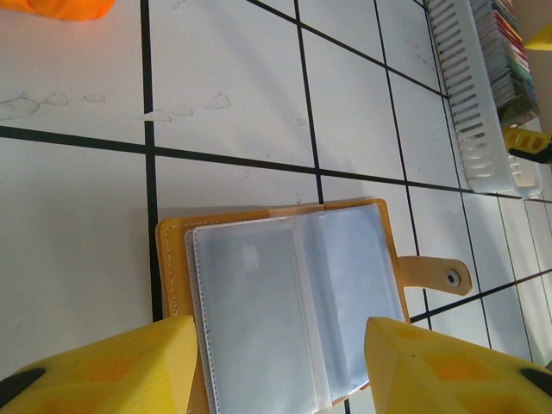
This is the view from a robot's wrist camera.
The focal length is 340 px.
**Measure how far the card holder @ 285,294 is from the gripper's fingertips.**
Something like 66 mm.

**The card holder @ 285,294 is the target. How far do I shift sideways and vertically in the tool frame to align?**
Go 3 mm right and 34 mm down.

